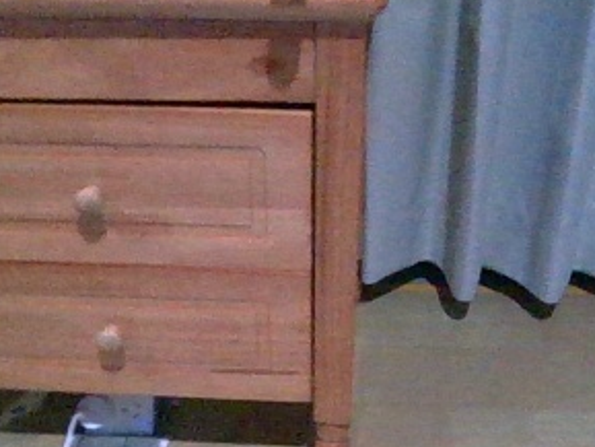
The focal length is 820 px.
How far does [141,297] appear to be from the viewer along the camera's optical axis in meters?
0.76

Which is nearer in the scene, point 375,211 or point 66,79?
point 66,79

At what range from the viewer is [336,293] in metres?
0.74

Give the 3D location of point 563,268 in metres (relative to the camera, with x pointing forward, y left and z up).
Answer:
(1.058, -0.346, -0.060)

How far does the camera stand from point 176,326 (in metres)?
0.77

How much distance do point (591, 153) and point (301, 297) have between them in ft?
1.48

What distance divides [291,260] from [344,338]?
0.308 ft

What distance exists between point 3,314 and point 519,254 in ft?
2.11

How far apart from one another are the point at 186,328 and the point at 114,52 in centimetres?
26.2

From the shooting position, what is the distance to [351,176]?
26.99 inches

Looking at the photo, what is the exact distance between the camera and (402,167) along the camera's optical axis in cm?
102.6

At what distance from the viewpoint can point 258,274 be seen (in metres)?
0.74

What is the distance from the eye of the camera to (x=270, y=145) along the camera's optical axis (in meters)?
0.69

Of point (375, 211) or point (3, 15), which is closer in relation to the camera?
point (3, 15)

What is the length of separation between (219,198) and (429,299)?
1.876ft

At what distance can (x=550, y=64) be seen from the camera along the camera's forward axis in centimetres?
96.0

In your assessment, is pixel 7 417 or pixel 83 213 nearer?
pixel 83 213

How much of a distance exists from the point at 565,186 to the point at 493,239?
124 mm

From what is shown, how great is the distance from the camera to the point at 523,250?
3.504ft

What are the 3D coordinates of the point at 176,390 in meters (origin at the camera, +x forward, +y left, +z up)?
(0.810, 0.121, -0.167)

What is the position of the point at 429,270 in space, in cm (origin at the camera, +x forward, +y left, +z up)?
(127.9, -20.6, -7.6)
